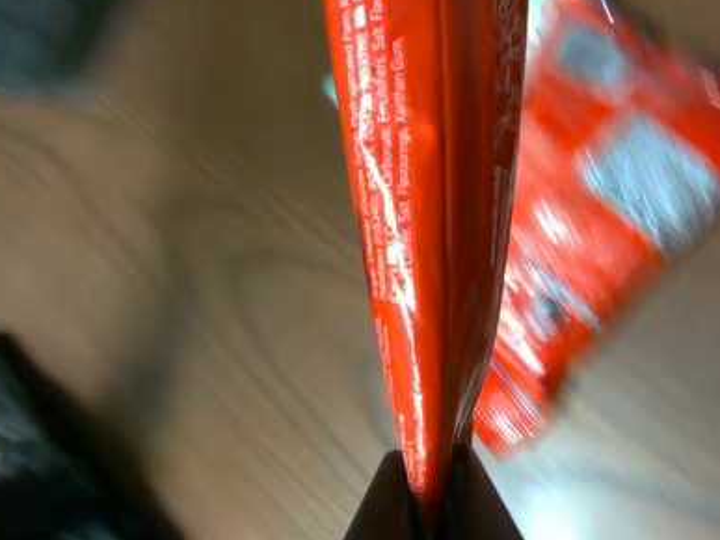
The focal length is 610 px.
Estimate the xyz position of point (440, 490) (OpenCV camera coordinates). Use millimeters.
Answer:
(10, 27, 74)

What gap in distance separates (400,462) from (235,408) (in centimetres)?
29.0

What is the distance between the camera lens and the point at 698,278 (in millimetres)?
217

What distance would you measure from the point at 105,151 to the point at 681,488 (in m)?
0.45

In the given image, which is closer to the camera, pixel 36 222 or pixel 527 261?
pixel 527 261

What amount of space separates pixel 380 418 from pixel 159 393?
17.7 cm

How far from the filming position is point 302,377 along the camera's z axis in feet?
1.09

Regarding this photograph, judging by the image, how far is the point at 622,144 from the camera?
8.20 inches

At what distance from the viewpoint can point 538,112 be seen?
0.23 m

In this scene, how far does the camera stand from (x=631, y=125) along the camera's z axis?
8.17 inches

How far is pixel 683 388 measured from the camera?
0.21 meters

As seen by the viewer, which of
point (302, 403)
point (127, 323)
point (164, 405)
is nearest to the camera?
point (302, 403)

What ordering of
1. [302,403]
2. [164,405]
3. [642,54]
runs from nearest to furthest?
[642,54] < [302,403] < [164,405]

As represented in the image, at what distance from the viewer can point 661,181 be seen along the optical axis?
0.20 meters

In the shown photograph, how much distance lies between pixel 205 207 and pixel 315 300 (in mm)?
117

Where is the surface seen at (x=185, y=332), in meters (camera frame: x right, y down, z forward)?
(-0.111, 0.040, 0.397)

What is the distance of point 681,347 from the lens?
217 millimetres

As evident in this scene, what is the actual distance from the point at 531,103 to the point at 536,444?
14.0 cm

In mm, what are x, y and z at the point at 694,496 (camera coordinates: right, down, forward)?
(122, 83, 207)

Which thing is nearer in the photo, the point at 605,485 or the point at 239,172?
the point at 605,485

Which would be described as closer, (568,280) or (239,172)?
(568,280)

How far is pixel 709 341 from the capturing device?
8.33 inches

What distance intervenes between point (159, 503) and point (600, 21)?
366 mm
